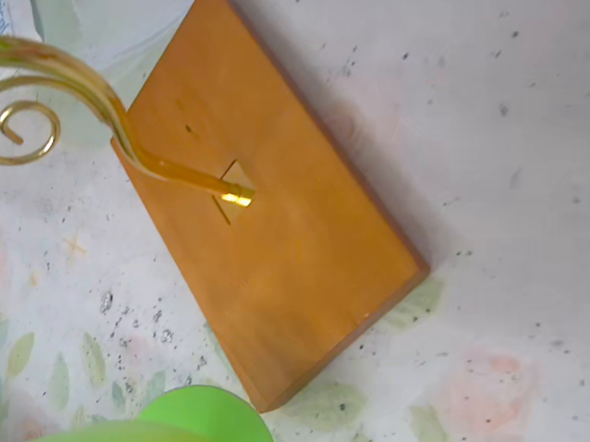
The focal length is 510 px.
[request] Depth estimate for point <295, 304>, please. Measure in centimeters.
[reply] 27.4 cm
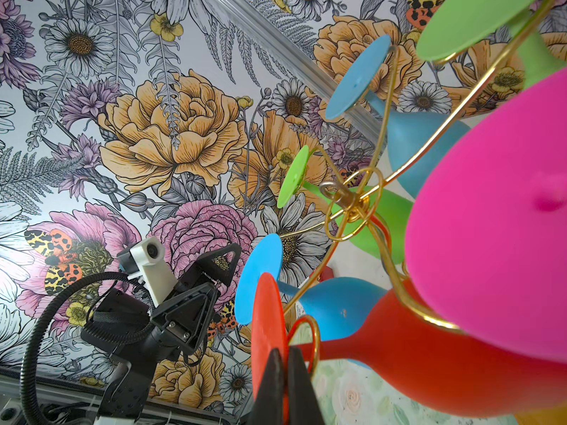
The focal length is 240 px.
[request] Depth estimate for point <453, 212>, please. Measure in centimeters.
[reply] 6.9 cm
